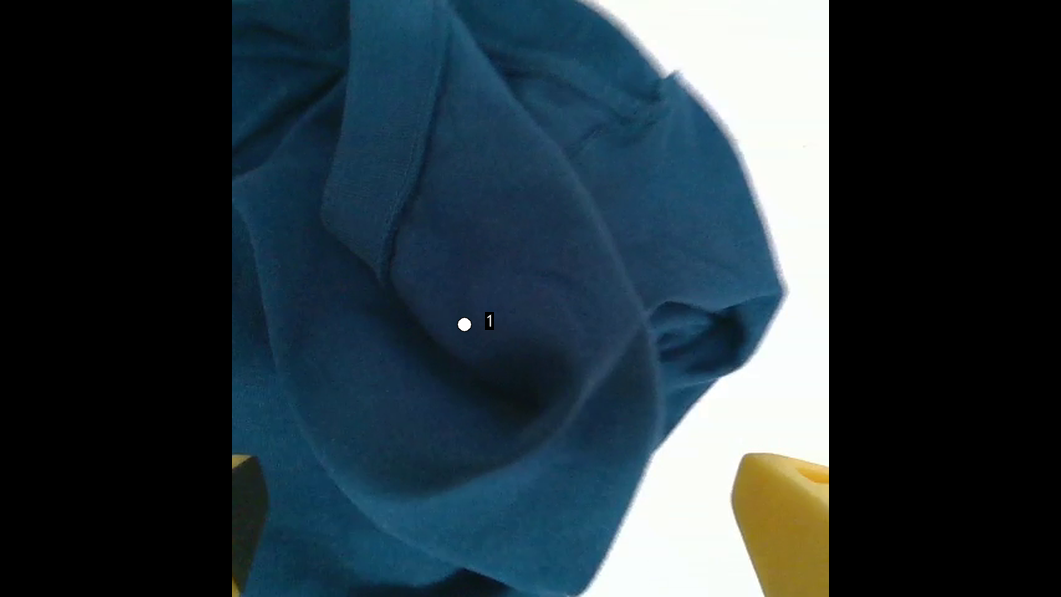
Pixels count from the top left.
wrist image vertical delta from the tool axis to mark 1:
Up: 1.3 centimetres
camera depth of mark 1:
12.3 centimetres
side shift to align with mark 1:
Left: 0.8 centimetres
